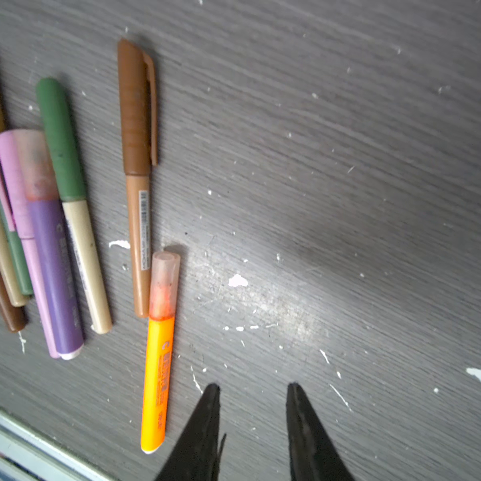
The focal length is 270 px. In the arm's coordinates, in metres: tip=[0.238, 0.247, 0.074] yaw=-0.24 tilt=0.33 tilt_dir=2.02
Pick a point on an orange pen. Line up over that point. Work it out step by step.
Orange pen: pixel (166, 261)
Where the gripper would land: (285, 314)
Error right in the image ≈ -0.064 m
Error up in the image ≈ 0.030 m
Image right, in the arm's axes = (cos(yaw), sin(yaw)) = (cos(-0.24), sin(-0.24)) = (0.971, -0.238)
Image up, in the arm's axes = (-sin(yaw), cos(yaw)) = (0.238, 0.971)
Move = error right × image right + error up × image up = -0.064 × (0.971, -0.238) + 0.030 × (0.238, 0.971) = (-0.055, 0.044) m
Goal = tip + move = (0.238, 0.247) + (-0.055, 0.044) = (0.183, 0.291) m
Length of the move = √((-0.055)² + 0.044²) = 0.070 m
Already lined up (within 0.02 m)? 0.070 ≥ 0.02, so no
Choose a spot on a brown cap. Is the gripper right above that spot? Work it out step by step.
Brown cap: pixel (134, 62)
Where the gripper would land: (285, 314)
Error right in the image ≈ -0.073 m
Error up in the image ≈ 0.120 m
Image right, in the arm's axes = (cos(yaw), sin(yaw)) = (cos(-0.24), sin(-0.24)) = (0.971, -0.238)
Image up, in the arm's axes = (-sin(yaw), cos(yaw)) = (0.238, 0.971)
Move = error right × image right + error up × image up = -0.073 × (0.971, -0.238) + 0.120 × (0.238, 0.971) = (-0.042, 0.134) m
Goal = tip + move = (0.238, 0.247) + (-0.042, 0.134) = (0.196, 0.381) m
Length of the move = √((-0.042)² + 0.134²) = 0.140 m
Lined up (within 0.02 m)? 0.140 ≥ 0.02, so no
